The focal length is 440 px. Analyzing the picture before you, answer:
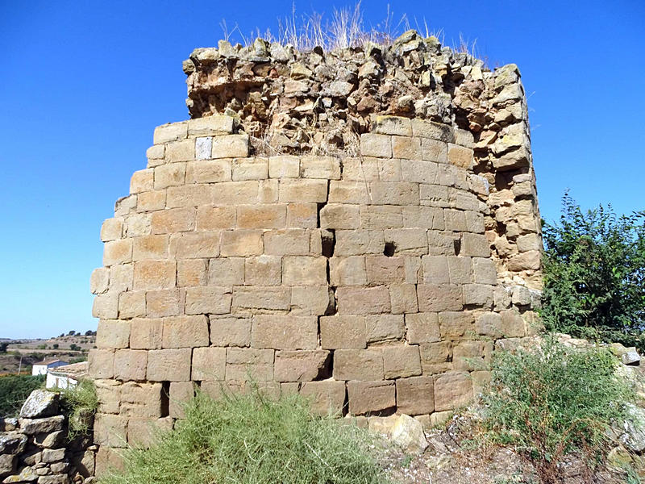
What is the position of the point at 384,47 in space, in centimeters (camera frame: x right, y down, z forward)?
(85, -267, 602)

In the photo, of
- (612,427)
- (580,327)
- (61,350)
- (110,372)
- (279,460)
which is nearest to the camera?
(279,460)

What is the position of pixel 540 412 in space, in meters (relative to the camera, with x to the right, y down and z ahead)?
(2.00, 1.57, 4.03)

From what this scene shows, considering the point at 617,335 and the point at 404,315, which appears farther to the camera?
the point at 617,335

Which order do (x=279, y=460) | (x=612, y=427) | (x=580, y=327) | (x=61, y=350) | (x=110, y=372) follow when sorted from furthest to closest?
(x=61, y=350)
(x=580, y=327)
(x=110, y=372)
(x=612, y=427)
(x=279, y=460)

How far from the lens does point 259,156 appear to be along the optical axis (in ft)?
16.8

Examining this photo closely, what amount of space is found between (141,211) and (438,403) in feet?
13.3

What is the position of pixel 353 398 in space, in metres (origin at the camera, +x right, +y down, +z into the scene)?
(0.32, 1.61, 4.50)

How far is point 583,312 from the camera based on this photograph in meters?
5.87

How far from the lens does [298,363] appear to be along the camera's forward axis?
450 centimetres

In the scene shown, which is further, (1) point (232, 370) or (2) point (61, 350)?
(2) point (61, 350)

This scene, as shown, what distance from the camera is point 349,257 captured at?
4.82 metres

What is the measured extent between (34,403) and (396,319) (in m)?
3.99

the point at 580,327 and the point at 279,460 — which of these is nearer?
the point at 279,460

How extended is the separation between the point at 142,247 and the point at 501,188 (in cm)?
501

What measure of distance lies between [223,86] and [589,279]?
19.2ft

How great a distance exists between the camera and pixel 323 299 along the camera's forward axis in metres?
4.64

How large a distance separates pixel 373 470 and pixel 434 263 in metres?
2.36

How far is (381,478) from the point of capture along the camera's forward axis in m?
3.49

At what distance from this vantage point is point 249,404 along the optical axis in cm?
404

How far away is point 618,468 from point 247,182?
445 cm

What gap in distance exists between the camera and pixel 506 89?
21.0 ft

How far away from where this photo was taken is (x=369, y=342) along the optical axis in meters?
4.64
